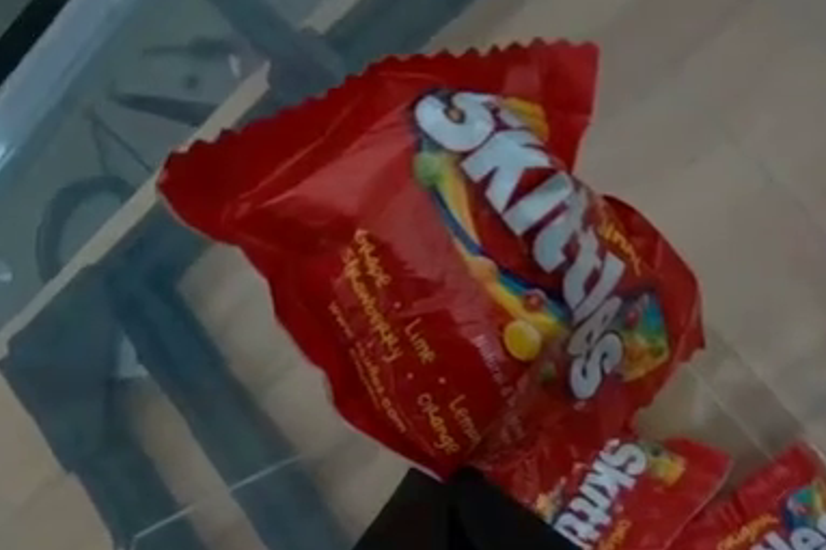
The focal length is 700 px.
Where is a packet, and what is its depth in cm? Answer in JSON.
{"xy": [475, 283], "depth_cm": 9.6}
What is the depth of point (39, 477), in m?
0.31
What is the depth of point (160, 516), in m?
0.28
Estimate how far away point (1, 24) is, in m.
1.43
